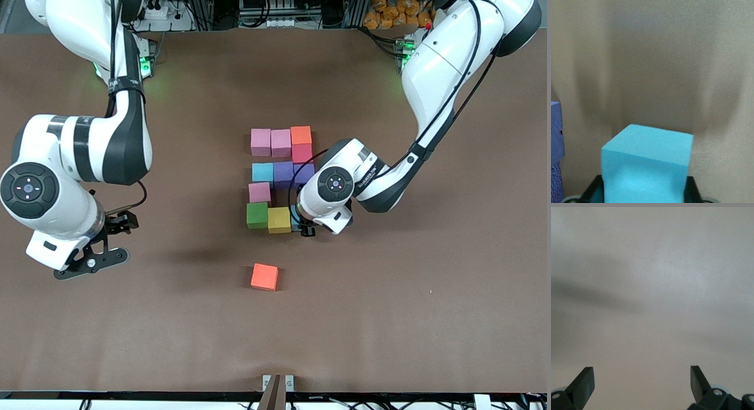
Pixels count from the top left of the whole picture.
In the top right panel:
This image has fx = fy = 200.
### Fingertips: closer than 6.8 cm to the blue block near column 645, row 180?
yes

